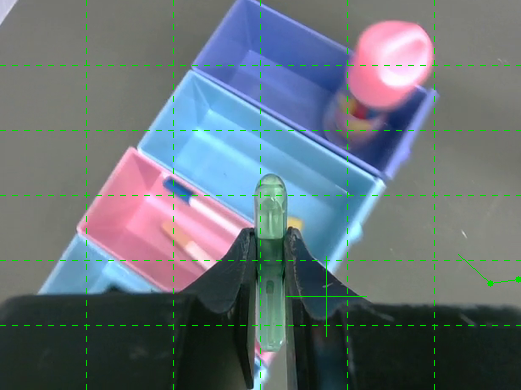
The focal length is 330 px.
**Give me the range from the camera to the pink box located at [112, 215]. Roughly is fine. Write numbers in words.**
twenty-eight centimetres

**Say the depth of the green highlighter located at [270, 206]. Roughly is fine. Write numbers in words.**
twelve centimetres

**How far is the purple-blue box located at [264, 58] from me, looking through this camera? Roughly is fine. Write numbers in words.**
thirty-two centimetres

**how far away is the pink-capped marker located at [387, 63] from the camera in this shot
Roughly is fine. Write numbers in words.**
eighteen centimetres

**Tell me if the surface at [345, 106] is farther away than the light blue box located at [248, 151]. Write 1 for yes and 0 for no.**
0

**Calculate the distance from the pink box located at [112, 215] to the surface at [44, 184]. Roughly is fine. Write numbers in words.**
eleven centimetres

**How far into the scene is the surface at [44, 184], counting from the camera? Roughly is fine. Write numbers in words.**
thirty-three centimetres

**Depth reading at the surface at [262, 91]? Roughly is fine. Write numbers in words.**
thirty-two centimetres

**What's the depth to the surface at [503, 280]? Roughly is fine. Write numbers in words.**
twenty-eight centimetres

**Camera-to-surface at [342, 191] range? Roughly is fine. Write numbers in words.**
thirty centimetres

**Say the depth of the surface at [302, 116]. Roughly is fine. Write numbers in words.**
thirty-one centimetres

